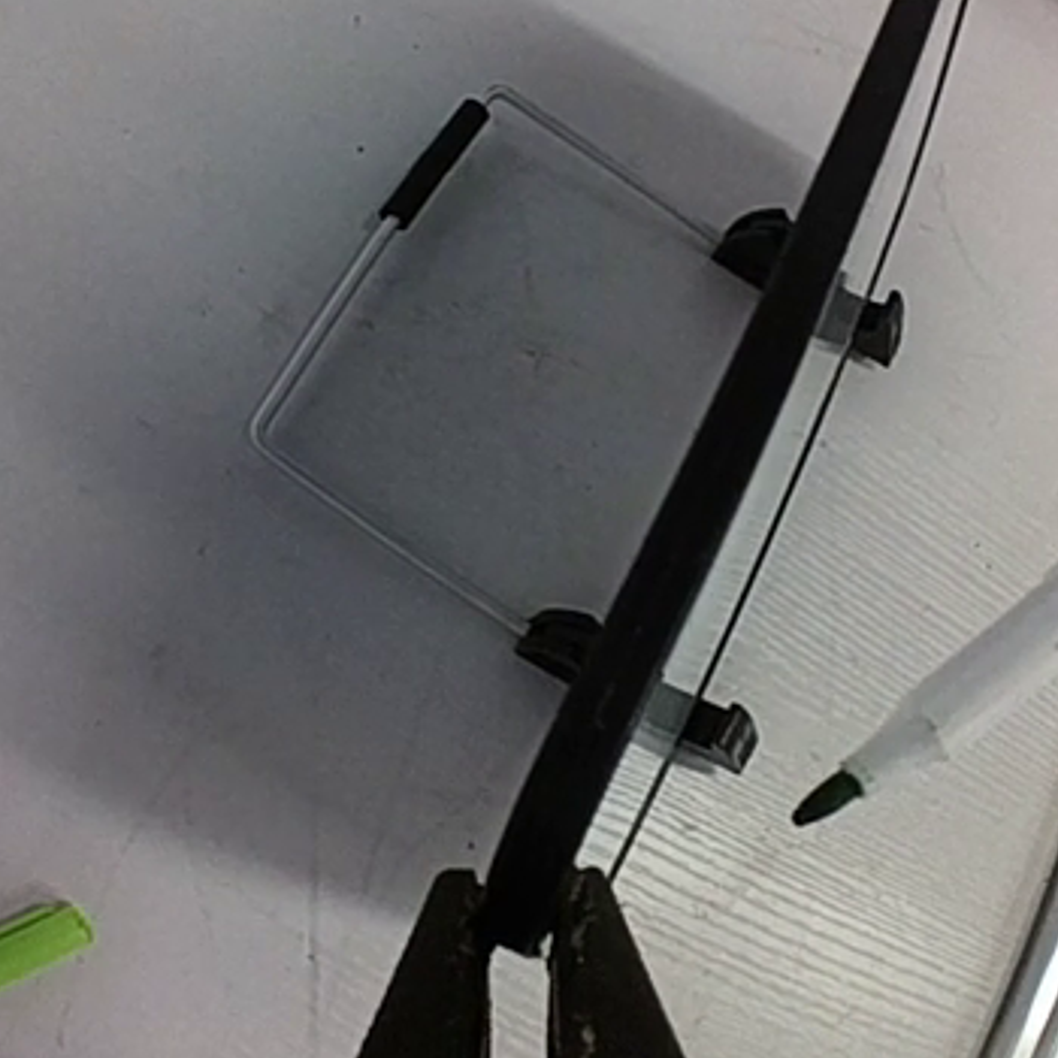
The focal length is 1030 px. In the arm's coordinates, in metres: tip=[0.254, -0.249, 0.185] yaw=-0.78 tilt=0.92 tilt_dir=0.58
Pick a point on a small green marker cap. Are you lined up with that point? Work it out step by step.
Small green marker cap: pixel (43, 935)
Going straight down, the gripper lands at: (362, 858)
Gap right in the picture: about -0.086 m
Gap up in the picture: about -0.029 m
Picture right, in the arm's axes = (cos(yaw), sin(yaw)) = (cos(-0.78), sin(-0.78)) = (0.711, -0.703)
Picture up, in the arm's axes = (-sin(yaw), cos(yaw)) = (0.703, 0.711)
Move = gap right * picture right + gap up * picture up = -0.086 * (0.711, -0.703) + (-0.029) * (0.703, 0.711) = (-0.082, 0.040) m
Target = tip + move = (0.254, -0.249) + (-0.082, 0.040) = (0.172, -0.209) m
Length of the move = sqrt((-0.082)^2 + 0.040^2) = 0.091 m
Lined up (within 0.02 m)? 0.091 >= 0.02, so no
